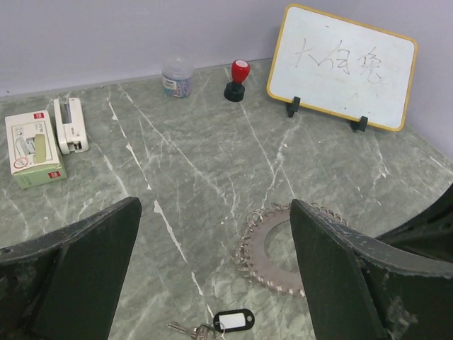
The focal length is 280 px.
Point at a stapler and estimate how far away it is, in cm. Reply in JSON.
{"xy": [71, 126], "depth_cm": 40.6}
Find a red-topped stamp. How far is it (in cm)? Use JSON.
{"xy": [237, 78], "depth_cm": 53.0}
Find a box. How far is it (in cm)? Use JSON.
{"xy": [32, 150], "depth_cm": 35.8}
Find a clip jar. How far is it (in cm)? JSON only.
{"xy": [177, 76], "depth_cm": 50.7}
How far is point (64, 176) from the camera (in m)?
0.377
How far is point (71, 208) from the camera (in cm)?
35.9
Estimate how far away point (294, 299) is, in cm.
34.2
